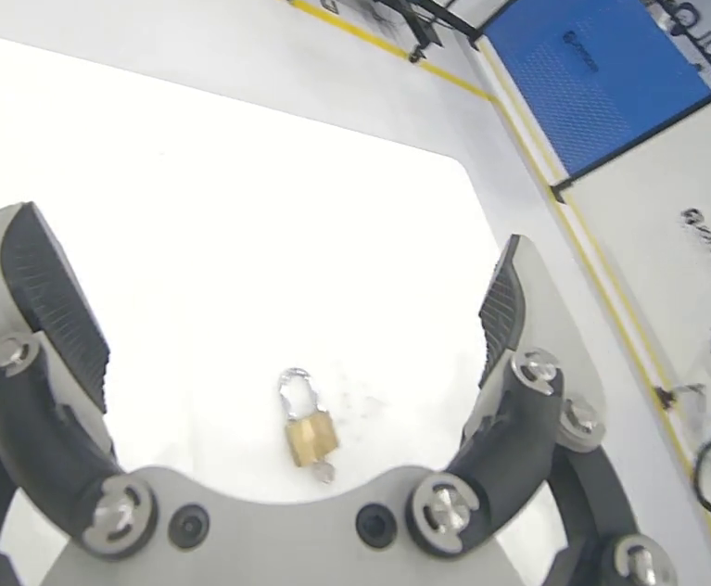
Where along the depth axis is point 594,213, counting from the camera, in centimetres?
308.2 centimetres
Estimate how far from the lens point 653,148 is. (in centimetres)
278.1 centimetres
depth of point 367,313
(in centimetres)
50.8 centimetres
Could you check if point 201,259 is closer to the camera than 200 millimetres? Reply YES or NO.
NO
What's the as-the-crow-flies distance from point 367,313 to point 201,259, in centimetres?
20.0 centimetres
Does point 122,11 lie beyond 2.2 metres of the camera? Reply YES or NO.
NO
